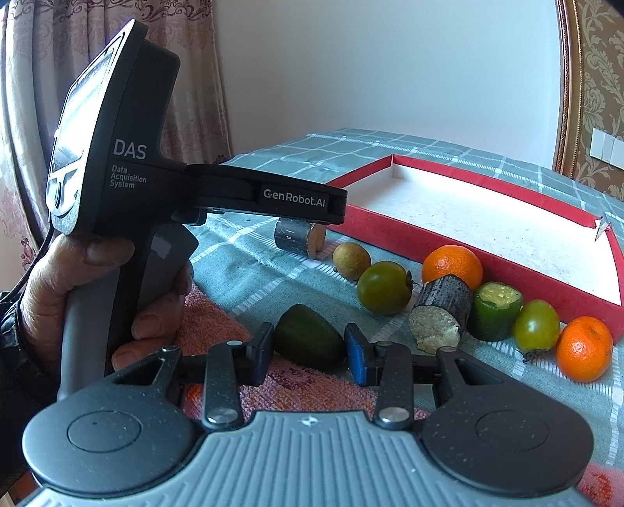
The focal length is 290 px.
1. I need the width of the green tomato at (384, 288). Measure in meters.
About 0.034 meters
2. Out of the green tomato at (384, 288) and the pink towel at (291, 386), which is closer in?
The pink towel
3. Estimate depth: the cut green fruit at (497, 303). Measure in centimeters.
About 14.5 centimeters
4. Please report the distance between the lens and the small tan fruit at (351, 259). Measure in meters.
About 0.210 meters
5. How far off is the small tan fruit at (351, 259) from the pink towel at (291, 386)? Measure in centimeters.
About 10.8 centimeters
